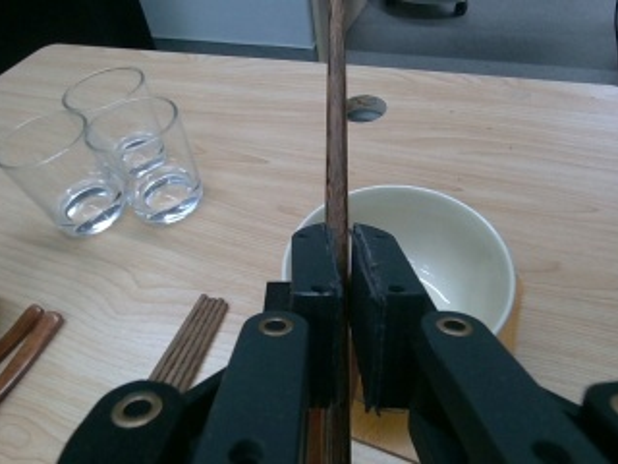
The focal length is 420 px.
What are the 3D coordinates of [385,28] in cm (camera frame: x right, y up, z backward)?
(32.4, 87.0, -178.7)

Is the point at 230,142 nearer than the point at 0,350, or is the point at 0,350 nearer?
the point at 0,350

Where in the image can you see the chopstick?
(337, 116)

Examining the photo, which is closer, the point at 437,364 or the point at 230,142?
the point at 437,364

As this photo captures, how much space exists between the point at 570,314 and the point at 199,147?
352 millimetres

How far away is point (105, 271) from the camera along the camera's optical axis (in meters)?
0.337

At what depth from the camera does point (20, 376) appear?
0.281 meters

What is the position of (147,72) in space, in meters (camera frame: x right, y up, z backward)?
(-0.215, 0.213, -0.553)

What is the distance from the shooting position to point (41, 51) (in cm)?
64.5

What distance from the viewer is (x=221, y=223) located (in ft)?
1.169

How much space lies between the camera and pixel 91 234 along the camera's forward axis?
36.6cm

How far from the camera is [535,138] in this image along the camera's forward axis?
378 mm

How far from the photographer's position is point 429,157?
1.241 ft

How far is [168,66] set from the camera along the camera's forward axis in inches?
21.89

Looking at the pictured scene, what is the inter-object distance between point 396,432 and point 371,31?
1.835 metres

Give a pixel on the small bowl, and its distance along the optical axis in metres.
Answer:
(454,246), 0.257 metres

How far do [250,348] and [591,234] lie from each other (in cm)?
32.2

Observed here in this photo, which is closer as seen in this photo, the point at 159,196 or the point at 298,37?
the point at 159,196

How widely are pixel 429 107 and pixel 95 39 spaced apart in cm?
148.9
